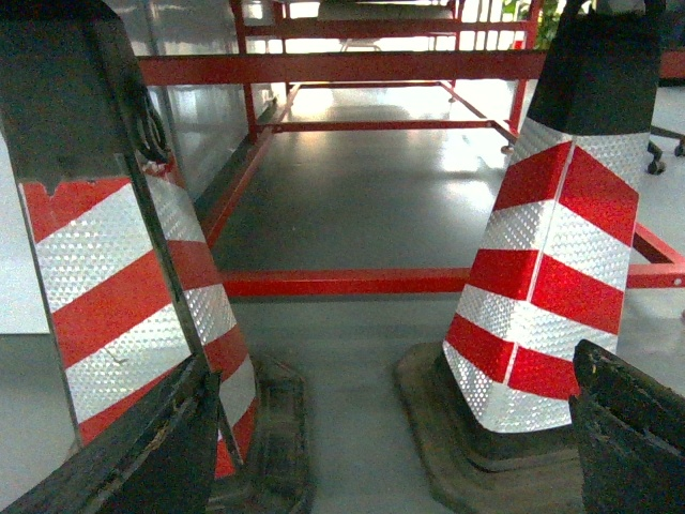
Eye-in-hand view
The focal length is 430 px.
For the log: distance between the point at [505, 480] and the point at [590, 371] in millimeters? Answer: It's about 626 millimetres.
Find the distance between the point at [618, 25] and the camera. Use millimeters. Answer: Roughly 434 millimetres.
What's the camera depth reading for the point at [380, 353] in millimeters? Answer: About 891 millimetres from the camera.
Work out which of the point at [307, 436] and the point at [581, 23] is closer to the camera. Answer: The point at [581, 23], I think.
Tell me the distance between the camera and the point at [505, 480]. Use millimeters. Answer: It's 626 millimetres away.
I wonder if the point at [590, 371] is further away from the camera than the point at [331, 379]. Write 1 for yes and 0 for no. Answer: 0
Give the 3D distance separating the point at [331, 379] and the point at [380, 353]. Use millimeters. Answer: It's about 121 millimetres.
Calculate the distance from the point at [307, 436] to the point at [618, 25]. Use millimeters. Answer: Straight line: 651 millimetres.
